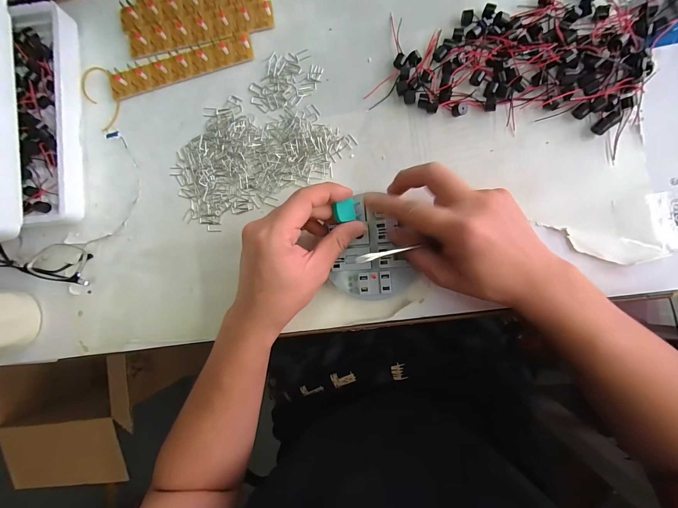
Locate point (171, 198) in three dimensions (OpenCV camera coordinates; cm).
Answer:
(-18.3, -6.1, 33.0)

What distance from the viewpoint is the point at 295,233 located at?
233 mm

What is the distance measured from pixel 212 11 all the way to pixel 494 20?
29.1cm

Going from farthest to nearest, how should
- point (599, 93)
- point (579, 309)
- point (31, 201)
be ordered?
point (31, 201) > point (599, 93) > point (579, 309)

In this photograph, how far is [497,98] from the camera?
0.292 metres

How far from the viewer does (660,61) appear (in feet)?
0.914

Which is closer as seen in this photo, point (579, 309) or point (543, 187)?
point (579, 309)

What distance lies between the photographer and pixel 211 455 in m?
0.276

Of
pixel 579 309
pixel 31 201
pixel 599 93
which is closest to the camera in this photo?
pixel 579 309

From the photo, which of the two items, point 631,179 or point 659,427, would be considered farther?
point 631,179

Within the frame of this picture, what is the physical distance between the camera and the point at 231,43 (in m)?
0.324

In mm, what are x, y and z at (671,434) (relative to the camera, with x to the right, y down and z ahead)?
(256, 139, 232)

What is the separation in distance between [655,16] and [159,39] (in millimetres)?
485

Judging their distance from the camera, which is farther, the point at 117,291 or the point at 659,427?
the point at 117,291

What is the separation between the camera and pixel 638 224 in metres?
0.273

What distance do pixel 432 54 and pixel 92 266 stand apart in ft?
1.389

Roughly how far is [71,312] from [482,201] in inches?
17.00

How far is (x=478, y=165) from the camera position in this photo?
294 millimetres

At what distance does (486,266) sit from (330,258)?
122 millimetres

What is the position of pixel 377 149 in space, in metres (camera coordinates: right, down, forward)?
(0.039, -0.107, 0.308)

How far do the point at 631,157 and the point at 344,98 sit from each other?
274mm

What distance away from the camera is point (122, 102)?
1.110 ft

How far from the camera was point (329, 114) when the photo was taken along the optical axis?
0.315 m
